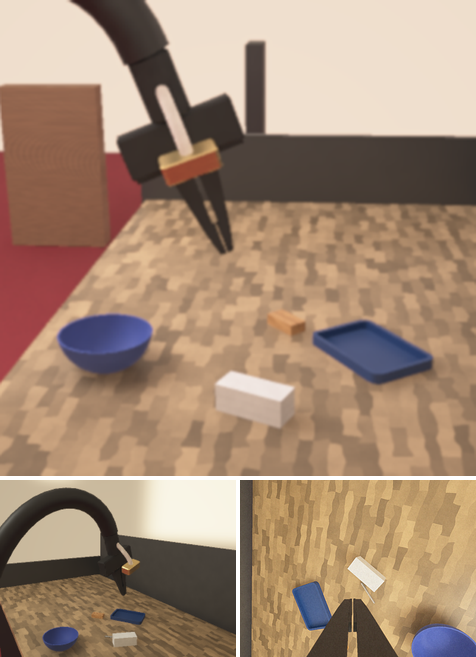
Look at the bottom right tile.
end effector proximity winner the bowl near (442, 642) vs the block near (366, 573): The block
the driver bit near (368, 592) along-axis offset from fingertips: 219 mm
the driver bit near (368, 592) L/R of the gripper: Right
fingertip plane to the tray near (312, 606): 292 mm
